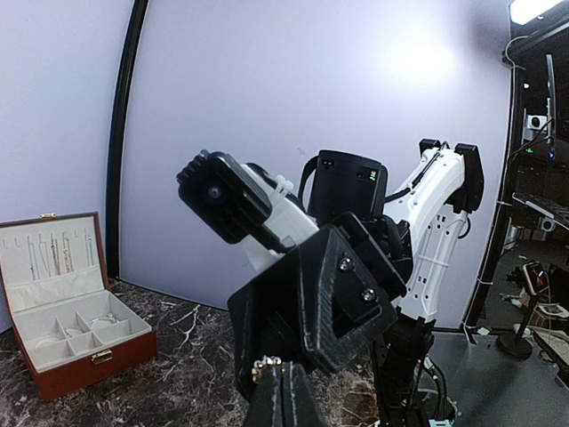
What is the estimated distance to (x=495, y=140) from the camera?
59.0cm

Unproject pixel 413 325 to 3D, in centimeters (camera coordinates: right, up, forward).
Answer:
(22.6, -18.3, 44.9)

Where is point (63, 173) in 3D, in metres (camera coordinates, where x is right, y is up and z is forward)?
(-0.491, 0.094, 0.580)

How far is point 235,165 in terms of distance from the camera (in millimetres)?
168

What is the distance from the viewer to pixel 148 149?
0.750 meters

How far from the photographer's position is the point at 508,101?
0.564m

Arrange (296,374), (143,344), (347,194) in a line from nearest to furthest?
(296,374), (347,194), (143,344)

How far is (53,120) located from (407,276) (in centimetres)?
71.1

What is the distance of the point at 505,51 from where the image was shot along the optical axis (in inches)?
20.59

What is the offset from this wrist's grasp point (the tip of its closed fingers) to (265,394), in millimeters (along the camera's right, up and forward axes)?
(-6, 7, -22)

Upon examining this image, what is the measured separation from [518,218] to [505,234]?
0.184 feet

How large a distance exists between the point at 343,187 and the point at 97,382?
472mm

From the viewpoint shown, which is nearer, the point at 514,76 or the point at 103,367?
the point at 103,367

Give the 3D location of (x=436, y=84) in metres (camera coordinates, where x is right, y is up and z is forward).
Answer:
(0.368, 0.302, 0.597)

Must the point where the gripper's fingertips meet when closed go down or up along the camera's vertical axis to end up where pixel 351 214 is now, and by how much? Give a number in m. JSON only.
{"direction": "up", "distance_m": 0.054}

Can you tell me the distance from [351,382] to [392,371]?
0.259ft

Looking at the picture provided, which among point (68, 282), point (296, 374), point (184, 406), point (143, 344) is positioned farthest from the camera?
point (68, 282)

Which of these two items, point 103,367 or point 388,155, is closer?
point 103,367

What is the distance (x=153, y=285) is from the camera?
2.694 feet

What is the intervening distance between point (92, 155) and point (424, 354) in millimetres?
854

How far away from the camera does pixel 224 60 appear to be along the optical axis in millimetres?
673

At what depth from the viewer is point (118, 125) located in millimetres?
730

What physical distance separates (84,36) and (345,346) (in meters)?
0.790

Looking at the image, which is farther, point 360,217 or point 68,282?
point 68,282

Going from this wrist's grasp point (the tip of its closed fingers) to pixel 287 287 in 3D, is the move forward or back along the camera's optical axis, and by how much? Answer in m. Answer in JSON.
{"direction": "forward", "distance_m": 0.082}

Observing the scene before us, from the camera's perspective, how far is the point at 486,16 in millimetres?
530

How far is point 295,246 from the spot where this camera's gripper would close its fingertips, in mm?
102
